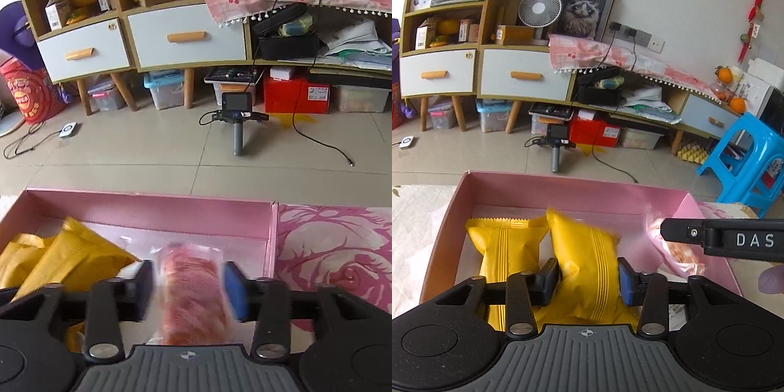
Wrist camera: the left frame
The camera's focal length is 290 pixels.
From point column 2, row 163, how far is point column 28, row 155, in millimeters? Around 168mm.
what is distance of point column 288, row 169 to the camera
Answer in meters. 0.763m from the camera.
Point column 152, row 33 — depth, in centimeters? Estimated at 81.0cm.
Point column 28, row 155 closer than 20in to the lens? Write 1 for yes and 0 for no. 0
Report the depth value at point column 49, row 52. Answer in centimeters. 89.1cm or so.
